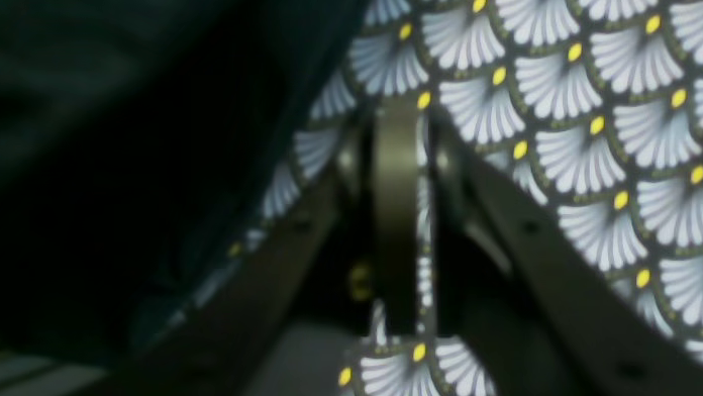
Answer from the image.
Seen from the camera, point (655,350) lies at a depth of 2 inches.
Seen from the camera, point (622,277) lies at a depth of 7 inches.
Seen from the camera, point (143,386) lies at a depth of 2 inches.
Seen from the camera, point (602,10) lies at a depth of 7 inches.
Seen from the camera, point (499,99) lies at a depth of 7 inches.
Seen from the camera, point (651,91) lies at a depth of 7 inches.
